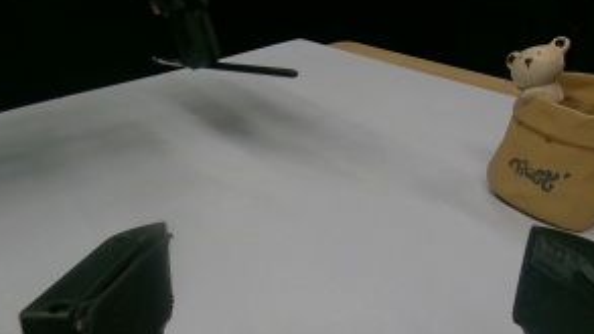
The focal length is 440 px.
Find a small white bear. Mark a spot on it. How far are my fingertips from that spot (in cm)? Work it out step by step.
Where the fingertips would meet: pixel (334, 254), depth ≈ 11.2 cm
Small white bear: pixel (538, 63), depth ≈ 25.3 cm
Ahead = object depth - fingertip depth = 25.3 - 11.2 = 14.1 cm
Right of the fingertips ≈ 12.9 cm
Down from the fingertips ≈ -10.2 cm
Straight-line distance = √(ahead² + right² + down²) = √(14.1² + 12.9² + (-10.2)²) = 21.7 cm
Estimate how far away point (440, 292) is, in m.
0.24
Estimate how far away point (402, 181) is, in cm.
34.1
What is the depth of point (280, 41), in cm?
144.9
